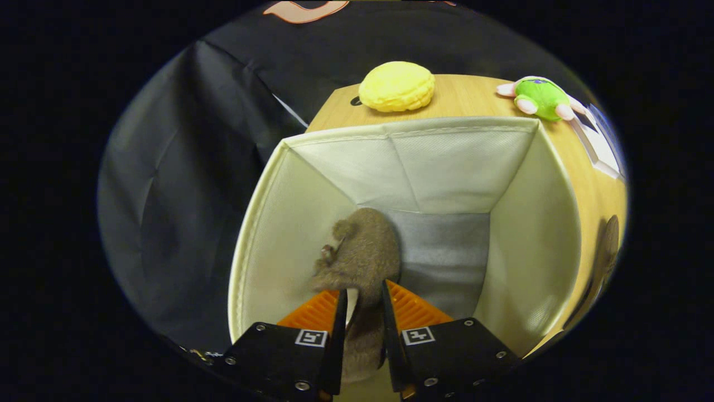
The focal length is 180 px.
Figure out whether the surface at (234, 188) or the surface at (291, 229) is nearer the camera. Use a full sentence. Weighing the surface at (291, 229) against the surface at (234, 188) for camera distance, the nearer is the surface at (291, 229).
Let me know the depth of the surface at (336, 199). Use a full sentence. Relative to the camera, the surface at (336, 199) sits at a depth of 20.7 cm.
Do you see a wooden table anywhere? Reply YES or NO. YES
Point to a yellow bun-shaped toy. (396, 86)
